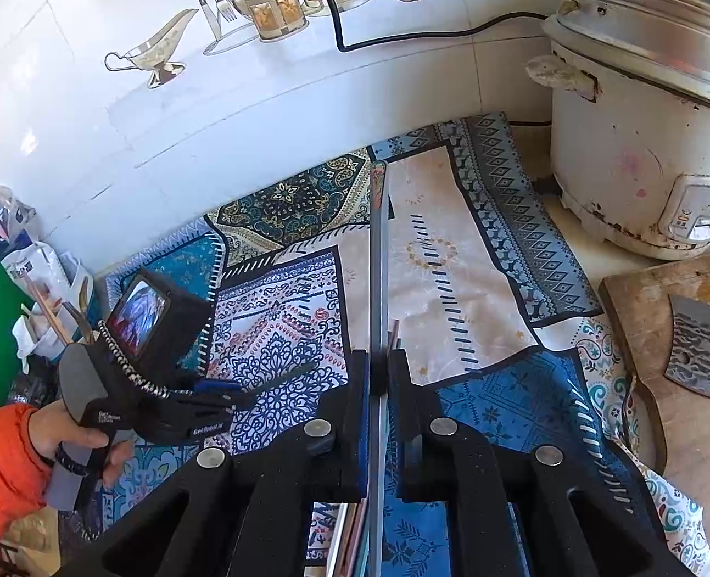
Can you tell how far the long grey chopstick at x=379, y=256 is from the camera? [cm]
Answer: 13.5 centimetres from the camera.
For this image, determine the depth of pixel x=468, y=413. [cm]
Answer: It's roughly 25.1 centimetres from the lens.
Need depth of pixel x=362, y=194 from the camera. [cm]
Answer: About 43.2 centimetres from the camera.
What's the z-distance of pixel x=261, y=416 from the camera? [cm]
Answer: 30.5 centimetres.
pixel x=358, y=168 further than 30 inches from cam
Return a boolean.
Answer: False
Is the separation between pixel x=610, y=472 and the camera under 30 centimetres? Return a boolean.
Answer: True
